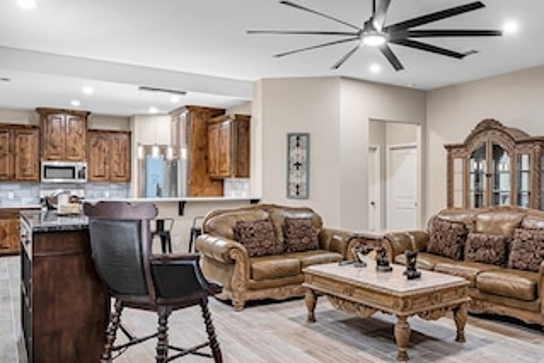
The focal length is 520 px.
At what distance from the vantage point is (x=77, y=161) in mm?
9856

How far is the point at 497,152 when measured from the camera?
6.43 meters

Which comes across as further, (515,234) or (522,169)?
(522,169)

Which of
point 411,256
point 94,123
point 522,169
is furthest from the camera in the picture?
point 94,123

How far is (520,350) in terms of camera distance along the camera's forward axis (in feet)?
11.5

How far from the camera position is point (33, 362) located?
3078 mm

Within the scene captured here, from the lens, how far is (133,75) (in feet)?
23.1

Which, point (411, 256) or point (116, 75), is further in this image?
point (116, 75)

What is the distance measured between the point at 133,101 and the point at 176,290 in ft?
20.5

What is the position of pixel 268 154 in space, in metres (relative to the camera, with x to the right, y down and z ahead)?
(-0.01, -0.38, 7.32)

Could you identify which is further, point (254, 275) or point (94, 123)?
point (94, 123)

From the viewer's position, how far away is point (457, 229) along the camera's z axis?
16.5ft

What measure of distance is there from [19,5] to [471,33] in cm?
386

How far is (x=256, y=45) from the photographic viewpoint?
5.78 metres

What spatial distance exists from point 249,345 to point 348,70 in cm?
419

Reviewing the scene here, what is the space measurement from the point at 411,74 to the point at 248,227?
10.5 ft

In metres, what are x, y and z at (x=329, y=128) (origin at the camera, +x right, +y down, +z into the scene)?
(0.84, -0.74, 7.20)

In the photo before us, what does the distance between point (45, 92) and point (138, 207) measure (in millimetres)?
5816

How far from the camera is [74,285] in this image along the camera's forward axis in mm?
3156

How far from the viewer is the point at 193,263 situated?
295 cm

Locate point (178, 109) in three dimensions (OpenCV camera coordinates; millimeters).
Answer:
(-1544, -1234, 9308)

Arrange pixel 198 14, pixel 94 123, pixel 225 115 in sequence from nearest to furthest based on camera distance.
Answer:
pixel 198 14 → pixel 225 115 → pixel 94 123

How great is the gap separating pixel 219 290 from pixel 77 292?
31.5 inches
